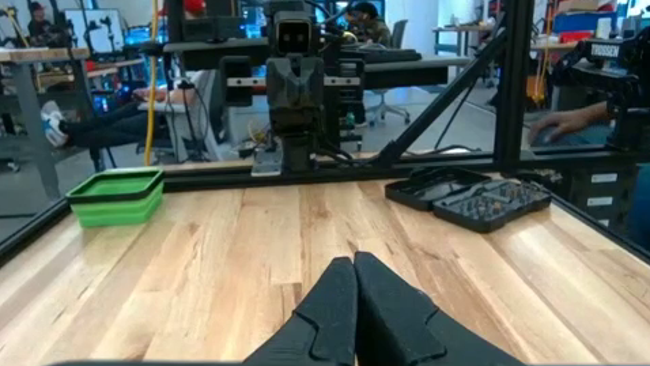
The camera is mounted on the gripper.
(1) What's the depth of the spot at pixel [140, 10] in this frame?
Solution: 176.5 inches.
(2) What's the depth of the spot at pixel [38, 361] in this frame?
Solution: 14.7 inches.
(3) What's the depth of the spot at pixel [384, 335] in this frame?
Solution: 2.9 inches.
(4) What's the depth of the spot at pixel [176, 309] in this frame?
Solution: 17.3 inches.
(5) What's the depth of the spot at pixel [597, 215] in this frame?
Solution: 33.1 inches.
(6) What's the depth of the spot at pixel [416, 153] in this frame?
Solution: 33.2 inches.
